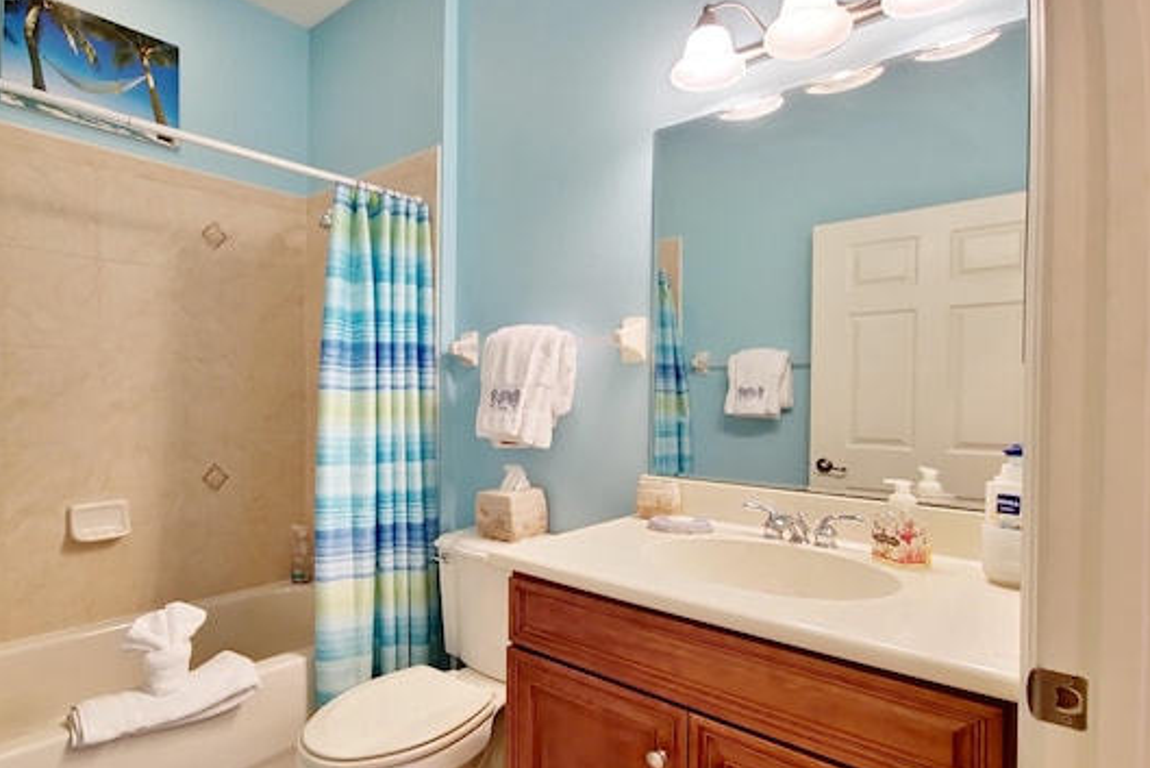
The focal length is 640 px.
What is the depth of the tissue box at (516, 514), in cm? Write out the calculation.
Edges: (474, 514), (548, 514)
Real size ≈ 21.3 cm
Apparent size = 548 − 474 = 74 px
Depth = focal length × real size ÷ apparent size = 640 × 21.3 ÷ 74 = 184.2 cm
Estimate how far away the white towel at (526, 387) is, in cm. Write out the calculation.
Edges: (526, 324), (526, 448)
Real size ≈ 34.5 cm
Apparent size = 448 − 324 = 124 px
Depth = focal length × real size ÷ apparent size = 640 × 34.5 ÷ 124 = 178.1 cm
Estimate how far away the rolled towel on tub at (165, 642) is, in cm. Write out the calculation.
Edges: (166, 604), (166, 693)
Real size ≈ 23.1 cm
Apparent size = 693 − 604 = 89 px
Depth = focal length × real size ÷ apparent size = 640 × 23.1 ÷ 89 = 166.1 cm
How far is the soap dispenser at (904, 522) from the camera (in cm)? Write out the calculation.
Edges: (900, 479), (900, 565)
Real size ≈ 16.0 cm
Apparent size = 565 − 479 = 86 px
Depth = focal length × real size ÷ apparent size = 640 × 16.0 ÷ 86 = 119.1 cm
